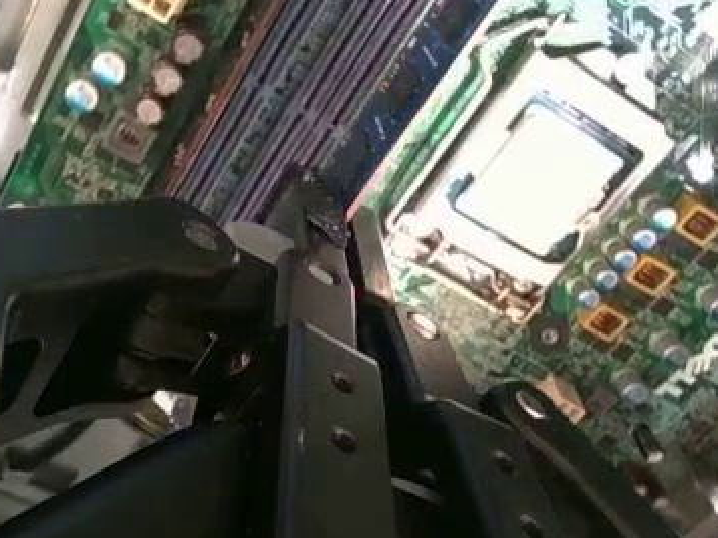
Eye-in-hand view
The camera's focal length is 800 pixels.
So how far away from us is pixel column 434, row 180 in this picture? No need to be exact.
0.21 m.

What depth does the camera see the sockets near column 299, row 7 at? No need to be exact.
0.18 m.

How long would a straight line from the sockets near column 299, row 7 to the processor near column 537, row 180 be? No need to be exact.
0.08 m.

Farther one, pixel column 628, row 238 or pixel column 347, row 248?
Pixel column 628, row 238.

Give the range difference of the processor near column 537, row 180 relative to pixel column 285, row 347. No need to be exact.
0.11 m.

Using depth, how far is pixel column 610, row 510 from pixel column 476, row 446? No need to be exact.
0.02 m.

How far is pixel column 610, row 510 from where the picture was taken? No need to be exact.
0.10 m.

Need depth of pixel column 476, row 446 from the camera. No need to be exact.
0.10 m.

